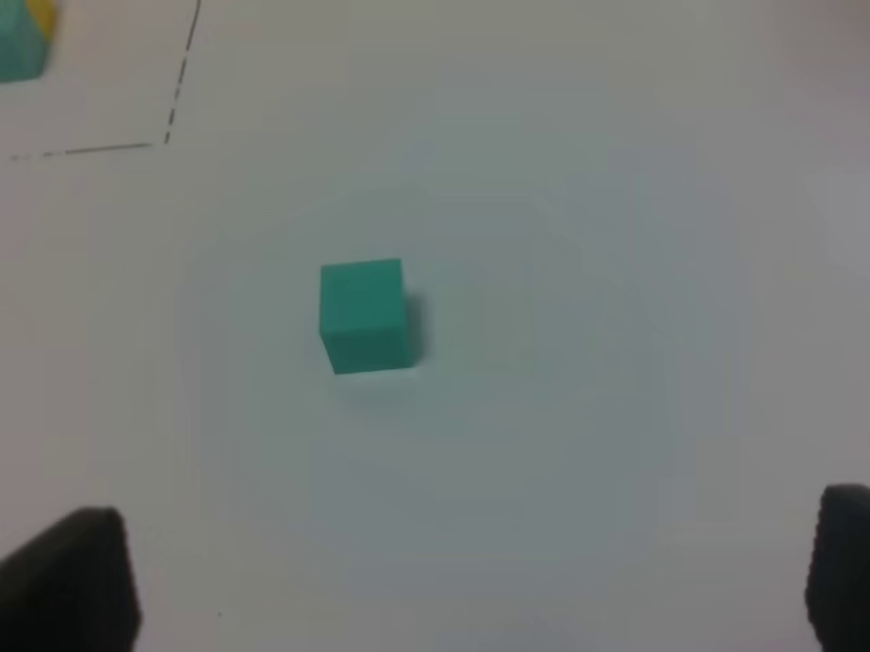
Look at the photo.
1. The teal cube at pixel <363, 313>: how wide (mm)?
42
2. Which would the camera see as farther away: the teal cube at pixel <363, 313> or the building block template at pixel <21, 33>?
building block template
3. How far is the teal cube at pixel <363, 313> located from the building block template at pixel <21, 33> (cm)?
34.1
